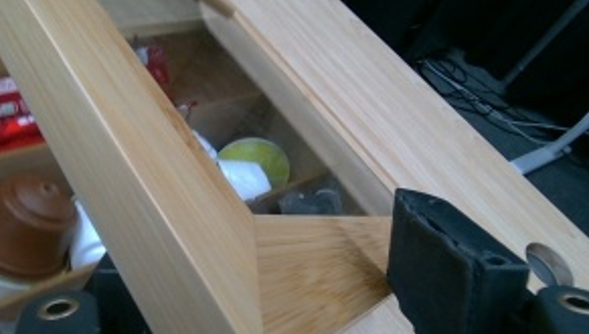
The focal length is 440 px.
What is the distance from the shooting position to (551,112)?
6.722 feet

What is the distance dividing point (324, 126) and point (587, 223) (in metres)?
1.791

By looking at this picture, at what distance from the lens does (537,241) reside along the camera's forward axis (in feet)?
1.414

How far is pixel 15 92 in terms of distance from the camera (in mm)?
232

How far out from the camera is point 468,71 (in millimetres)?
2135

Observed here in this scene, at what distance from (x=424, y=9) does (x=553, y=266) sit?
148.2 cm

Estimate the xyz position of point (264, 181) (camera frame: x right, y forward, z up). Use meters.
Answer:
(-0.019, 0.265, -0.009)

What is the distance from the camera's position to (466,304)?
7.2 cm

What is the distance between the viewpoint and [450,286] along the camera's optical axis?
0.077m

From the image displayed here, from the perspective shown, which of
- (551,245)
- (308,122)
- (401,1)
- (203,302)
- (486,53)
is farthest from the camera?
(486,53)

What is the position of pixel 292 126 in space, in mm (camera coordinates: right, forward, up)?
(-2, 294, 26)

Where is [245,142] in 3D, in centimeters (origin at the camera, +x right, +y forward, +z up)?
(-3.2, 28.0, 1.5)

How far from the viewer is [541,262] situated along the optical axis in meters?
0.415

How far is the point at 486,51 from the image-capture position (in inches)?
86.07

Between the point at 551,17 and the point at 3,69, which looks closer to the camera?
the point at 3,69

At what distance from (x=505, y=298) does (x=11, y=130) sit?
0.252 metres

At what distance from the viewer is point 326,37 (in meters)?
0.525

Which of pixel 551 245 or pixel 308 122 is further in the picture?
pixel 551 245

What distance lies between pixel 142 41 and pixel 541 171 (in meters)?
1.876

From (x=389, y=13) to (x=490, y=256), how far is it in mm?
1752

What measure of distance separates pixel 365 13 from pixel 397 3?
127 mm

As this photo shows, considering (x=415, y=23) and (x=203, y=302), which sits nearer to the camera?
(x=203, y=302)

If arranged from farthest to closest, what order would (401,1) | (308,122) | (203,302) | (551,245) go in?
(401,1) > (551,245) > (308,122) > (203,302)
